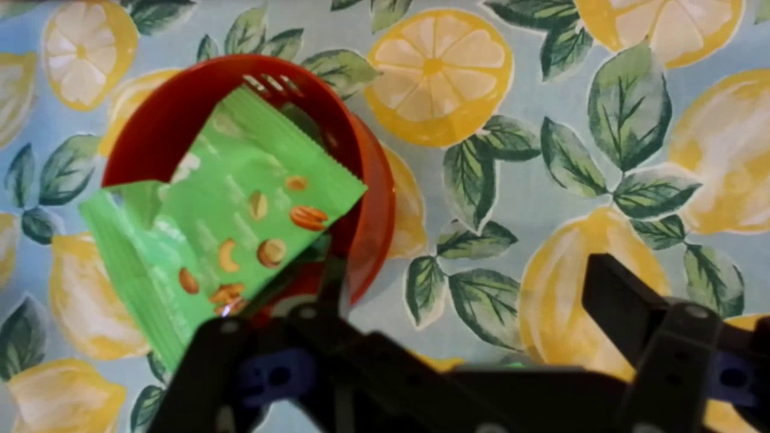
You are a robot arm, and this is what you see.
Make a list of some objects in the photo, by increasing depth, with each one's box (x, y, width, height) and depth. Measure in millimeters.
green snack packet: [79, 85, 287, 285], 174 mm
red plastic bowl: [102, 55, 293, 250], 201 mm

